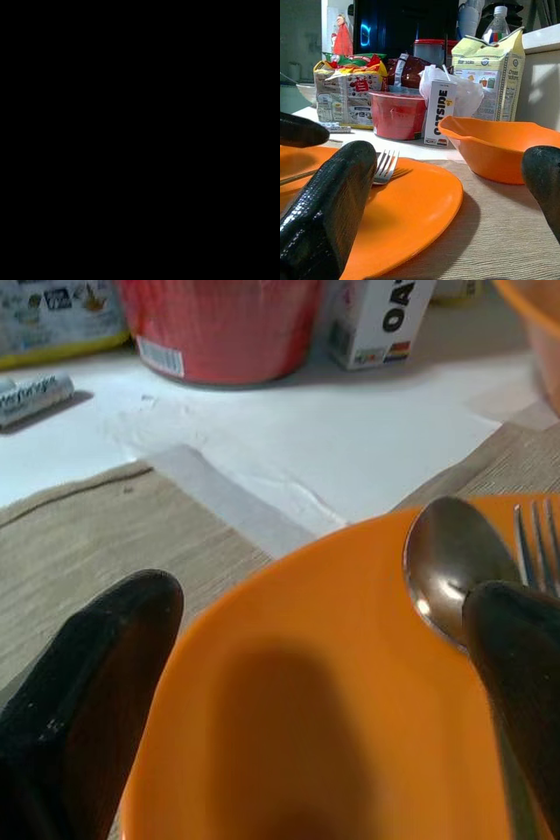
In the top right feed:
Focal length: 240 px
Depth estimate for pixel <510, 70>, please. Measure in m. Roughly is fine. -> 0.45 m.
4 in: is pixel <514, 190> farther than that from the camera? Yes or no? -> Yes.
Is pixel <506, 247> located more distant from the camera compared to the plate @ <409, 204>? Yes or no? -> No.
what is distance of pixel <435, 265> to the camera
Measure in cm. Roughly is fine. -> 14 cm.
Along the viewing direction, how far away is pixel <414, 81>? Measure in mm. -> 533 mm.
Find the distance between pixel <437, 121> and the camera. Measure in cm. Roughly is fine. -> 42 cm.
